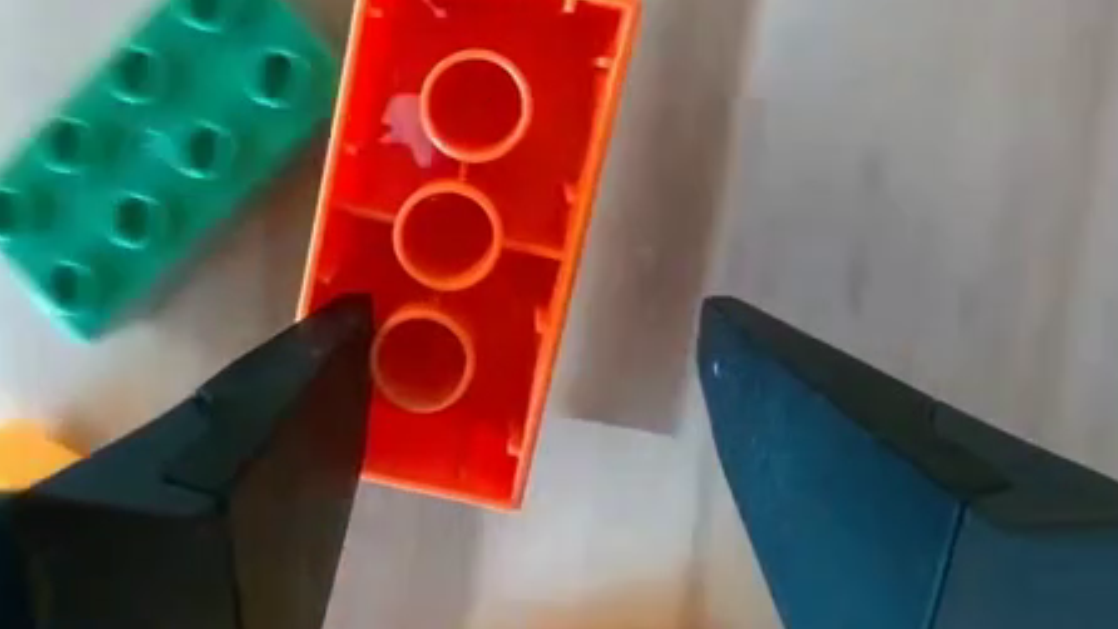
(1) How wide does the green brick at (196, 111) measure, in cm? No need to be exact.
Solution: 3 centimetres
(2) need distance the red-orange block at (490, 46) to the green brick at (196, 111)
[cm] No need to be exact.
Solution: 5 centimetres
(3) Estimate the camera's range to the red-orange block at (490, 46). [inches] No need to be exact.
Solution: 4 inches
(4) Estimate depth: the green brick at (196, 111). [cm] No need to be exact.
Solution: 13 centimetres
